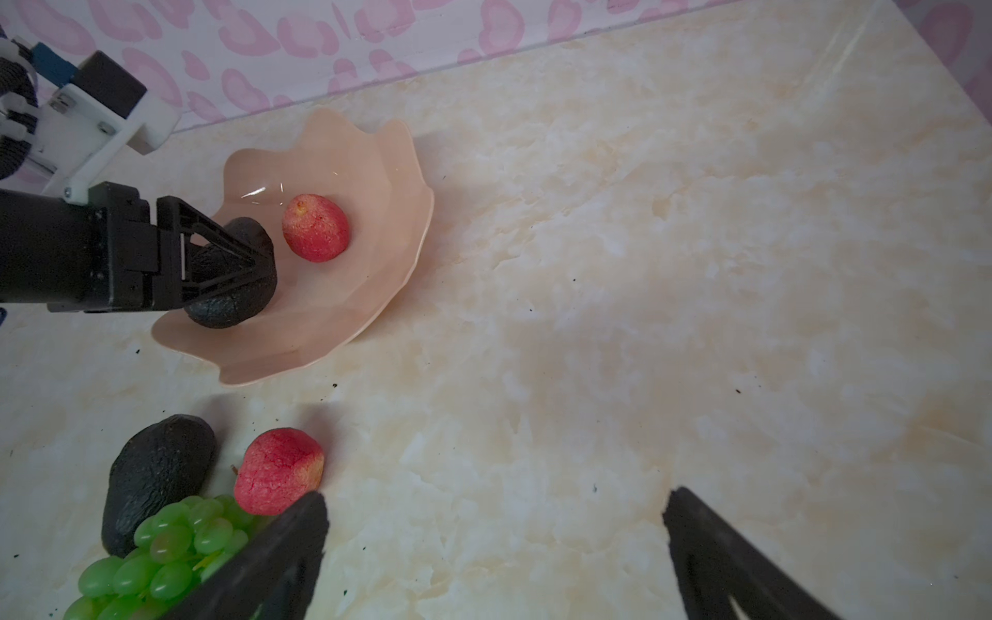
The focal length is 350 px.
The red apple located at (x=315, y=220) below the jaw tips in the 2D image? no
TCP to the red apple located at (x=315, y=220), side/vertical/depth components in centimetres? left by 15.2; up by 1.6; forward by 24.6
